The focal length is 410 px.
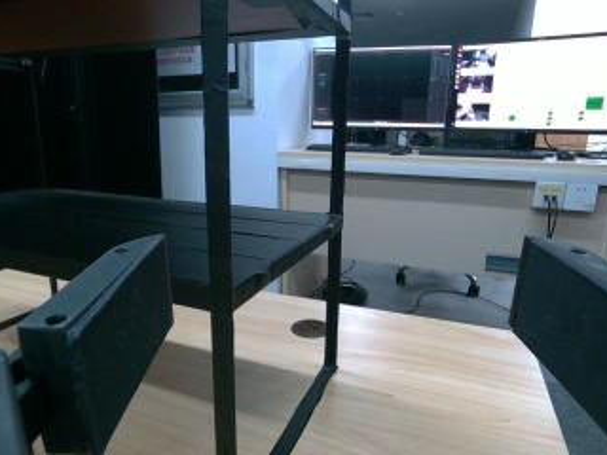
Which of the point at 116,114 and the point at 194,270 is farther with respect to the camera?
the point at 116,114

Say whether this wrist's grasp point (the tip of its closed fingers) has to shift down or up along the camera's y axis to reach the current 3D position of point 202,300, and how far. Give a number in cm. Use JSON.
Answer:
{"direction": "down", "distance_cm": 2.9}

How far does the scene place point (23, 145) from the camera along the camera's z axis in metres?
1.46

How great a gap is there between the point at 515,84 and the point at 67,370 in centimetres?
228.5

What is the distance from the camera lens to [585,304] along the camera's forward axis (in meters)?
0.08

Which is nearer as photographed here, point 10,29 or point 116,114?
point 10,29

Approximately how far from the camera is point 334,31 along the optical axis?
31.7 centimetres

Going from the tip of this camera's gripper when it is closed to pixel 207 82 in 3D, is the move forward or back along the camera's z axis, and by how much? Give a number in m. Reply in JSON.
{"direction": "forward", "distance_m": 0.058}

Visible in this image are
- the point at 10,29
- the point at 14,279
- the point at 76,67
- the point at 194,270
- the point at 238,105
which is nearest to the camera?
the point at 194,270

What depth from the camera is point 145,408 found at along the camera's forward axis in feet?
1.09

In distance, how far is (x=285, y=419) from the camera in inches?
12.78

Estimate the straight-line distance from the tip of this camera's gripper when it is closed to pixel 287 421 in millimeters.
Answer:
258

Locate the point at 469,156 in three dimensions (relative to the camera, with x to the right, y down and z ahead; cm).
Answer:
(75.4, -32.4, 186.7)

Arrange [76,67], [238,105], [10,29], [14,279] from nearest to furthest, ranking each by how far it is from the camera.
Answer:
[10,29] → [14,279] → [76,67] → [238,105]

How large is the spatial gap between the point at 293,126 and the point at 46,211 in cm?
182.9

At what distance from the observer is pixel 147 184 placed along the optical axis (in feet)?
5.66

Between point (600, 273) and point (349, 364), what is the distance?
1.148ft

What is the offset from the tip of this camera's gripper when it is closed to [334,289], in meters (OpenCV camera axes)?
(0.019, 0.050, 0.263)

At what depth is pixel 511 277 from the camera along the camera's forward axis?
1.74 meters

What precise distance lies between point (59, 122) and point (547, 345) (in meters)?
1.91

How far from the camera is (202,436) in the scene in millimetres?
303

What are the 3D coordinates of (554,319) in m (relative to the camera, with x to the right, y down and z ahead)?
(0.052, 0.019, 0.085)

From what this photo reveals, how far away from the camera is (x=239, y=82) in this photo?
6.504 feet

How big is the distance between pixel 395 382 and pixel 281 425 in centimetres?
11.7

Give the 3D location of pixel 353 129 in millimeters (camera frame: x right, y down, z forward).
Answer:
(284, -550, 2322)

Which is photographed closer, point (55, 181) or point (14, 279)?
point (14, 279)

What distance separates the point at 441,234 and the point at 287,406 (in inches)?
63.04
